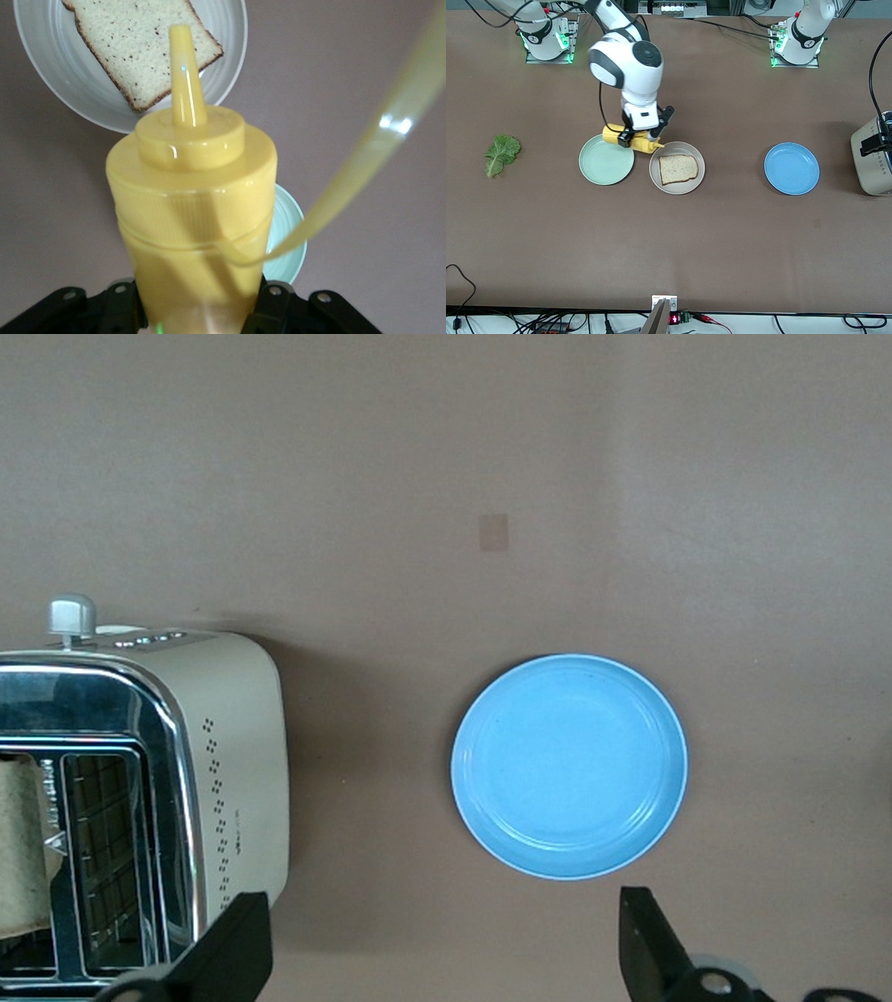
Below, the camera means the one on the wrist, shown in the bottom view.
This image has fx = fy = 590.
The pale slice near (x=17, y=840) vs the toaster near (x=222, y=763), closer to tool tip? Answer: the toaster
